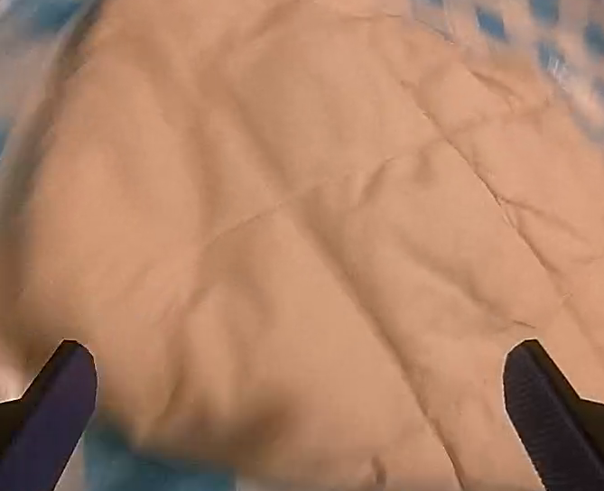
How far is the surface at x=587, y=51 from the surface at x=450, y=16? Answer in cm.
~30.3 centimetres
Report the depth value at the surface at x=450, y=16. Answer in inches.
~21.8 inches
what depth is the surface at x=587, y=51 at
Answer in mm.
~710 millimetres
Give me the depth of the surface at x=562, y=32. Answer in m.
~0.694 metres
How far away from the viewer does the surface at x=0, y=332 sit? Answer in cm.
~15.7 centimetres
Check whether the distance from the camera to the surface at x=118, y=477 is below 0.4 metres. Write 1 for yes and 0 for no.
1
